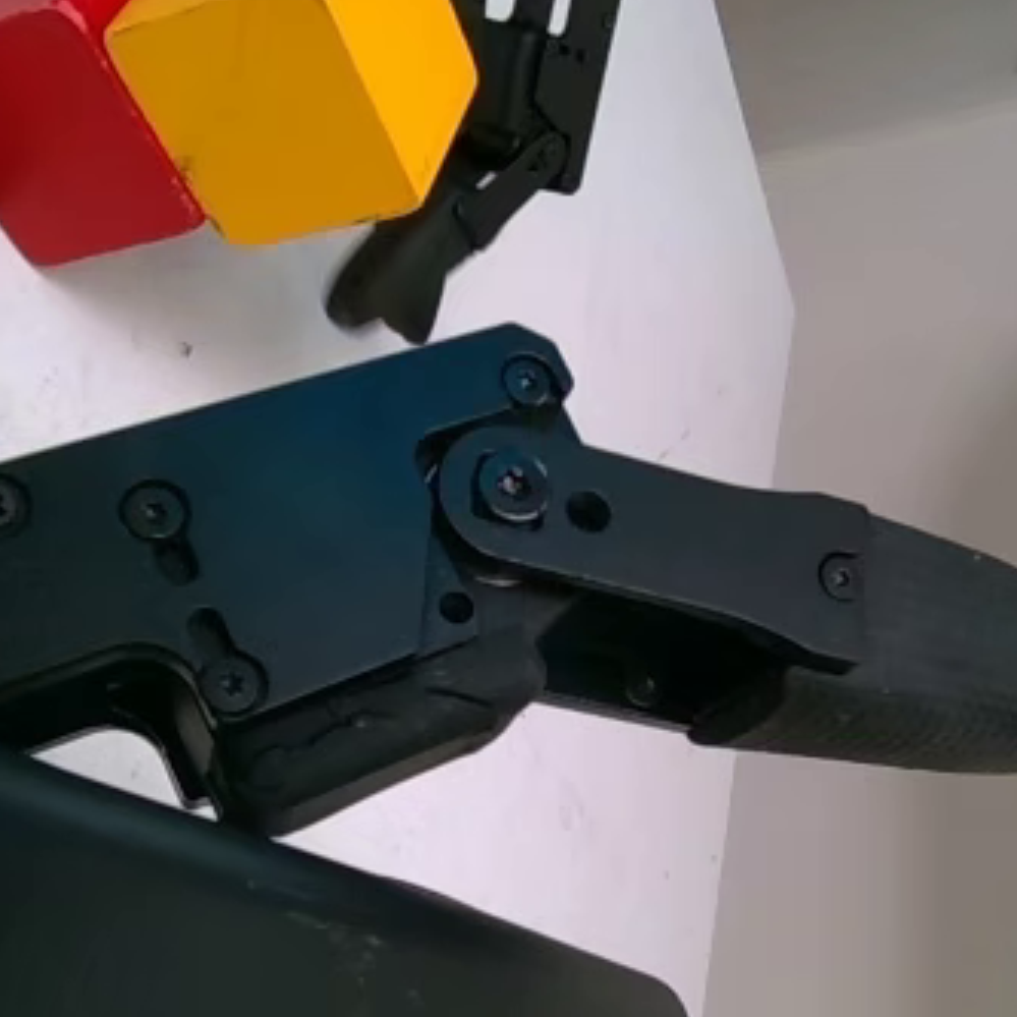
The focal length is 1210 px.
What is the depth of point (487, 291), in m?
0.469
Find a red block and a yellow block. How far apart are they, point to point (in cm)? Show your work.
Red block: at (10, 80), depth: about 22.6 cm
Yellow block: at (303, 80), depth: about 21.7 cm
Difference in the image plane: about 5.8 cm
Depth difference = 22.6 - 21.7 = 0.9 cm
Distance = sqrt(difference in the image plane^2 + depth difference^2) = sqrt(5.8^2 + 0.9^2) = 5.9 cm
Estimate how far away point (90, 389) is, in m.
0.279
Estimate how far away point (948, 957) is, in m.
0.709
